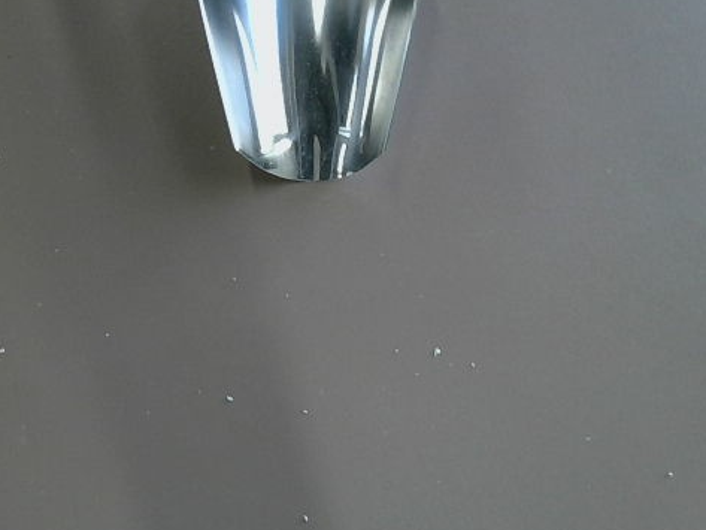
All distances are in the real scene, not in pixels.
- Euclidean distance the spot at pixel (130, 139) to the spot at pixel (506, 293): 7.7 in.
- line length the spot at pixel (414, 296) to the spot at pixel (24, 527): 9.1 in.
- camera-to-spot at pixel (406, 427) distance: 13.2 in.
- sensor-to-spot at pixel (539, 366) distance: 13.0 in.
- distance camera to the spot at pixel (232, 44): 11.9 in.
